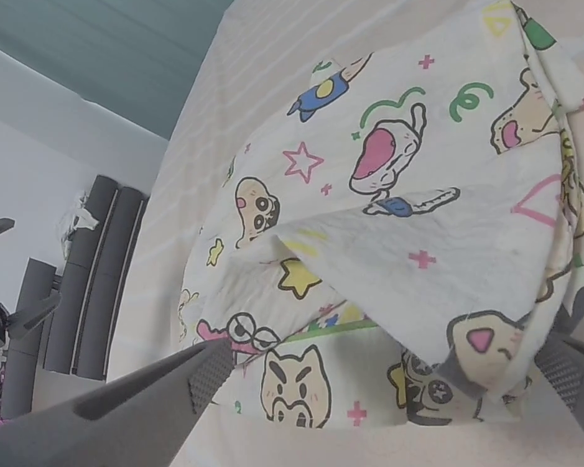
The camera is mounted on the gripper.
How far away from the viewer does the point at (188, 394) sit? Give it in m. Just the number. 0.083
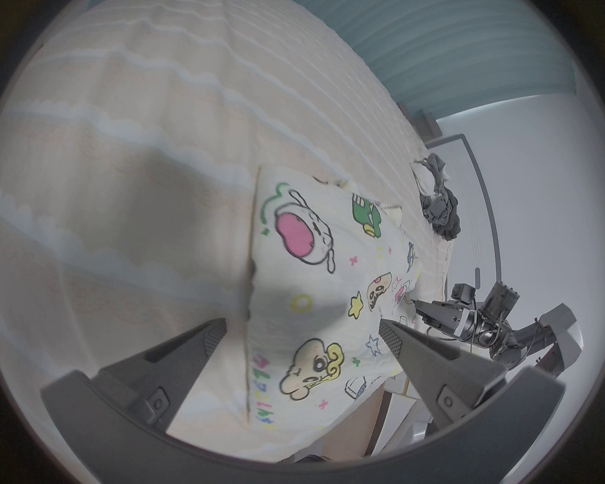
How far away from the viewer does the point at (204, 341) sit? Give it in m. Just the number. 0.065
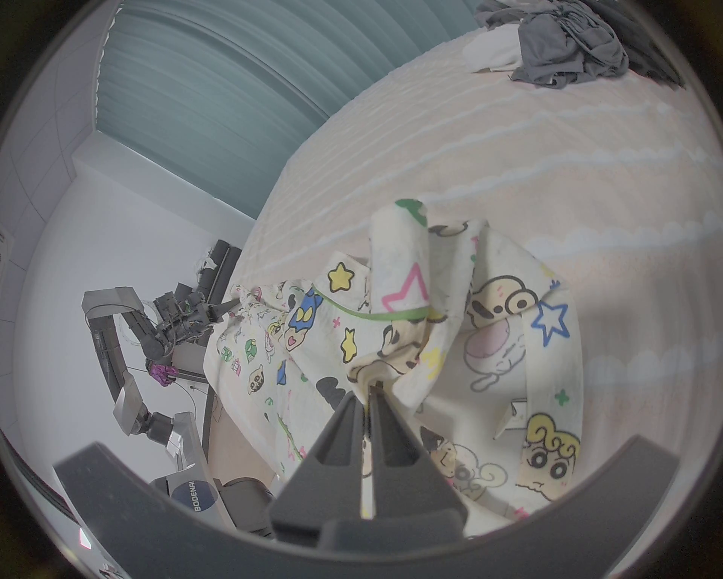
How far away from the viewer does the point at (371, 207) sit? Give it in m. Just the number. 0.239
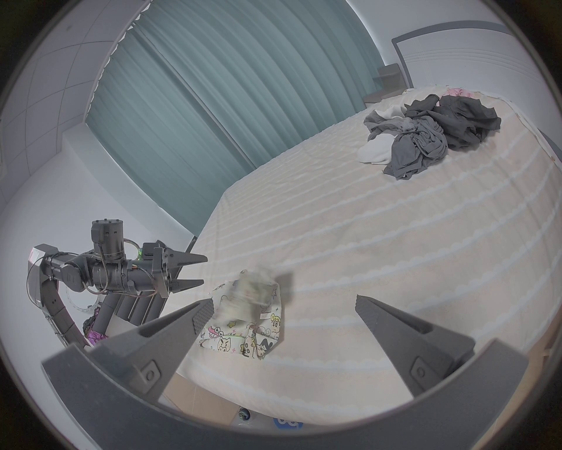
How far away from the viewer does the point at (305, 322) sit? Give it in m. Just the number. 0.267
